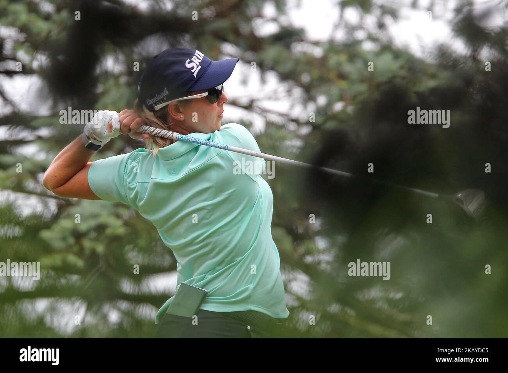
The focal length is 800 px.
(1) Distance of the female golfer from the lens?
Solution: 201 cm
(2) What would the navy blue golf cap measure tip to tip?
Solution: 27 cm
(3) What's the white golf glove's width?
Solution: 10 cm
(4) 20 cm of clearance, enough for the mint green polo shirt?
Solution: no
